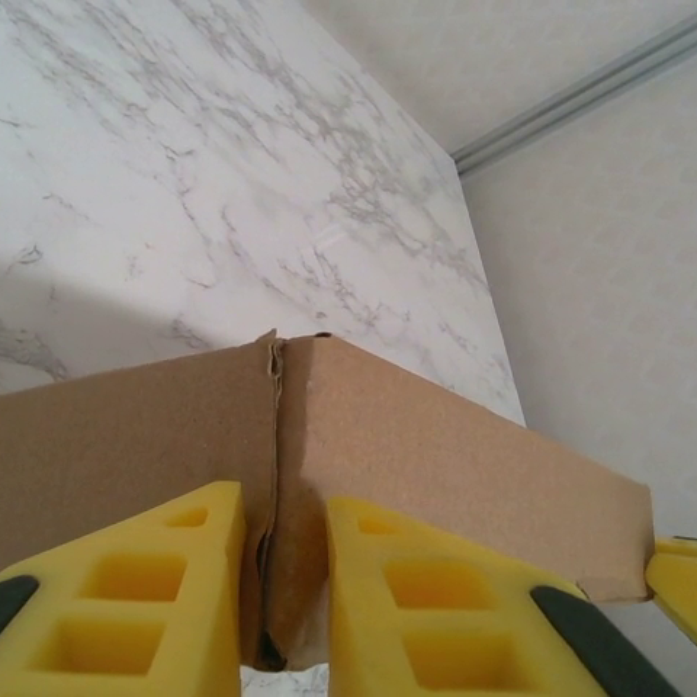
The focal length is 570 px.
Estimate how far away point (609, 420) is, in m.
0.71
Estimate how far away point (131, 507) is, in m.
0.11
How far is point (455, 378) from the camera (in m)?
0.59
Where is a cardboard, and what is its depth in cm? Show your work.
Pixel: (307, 420)
Opposite edges: (244, 345), (308, 664)
Size in pixels = sqrt((308 - 244)^2 + (664 - 345)^2) = 325 px
Real size: about 5.3 cm
Distance = focal length * real size / size in pixels = 570 * 5.3 / 325 = 9.3 cm
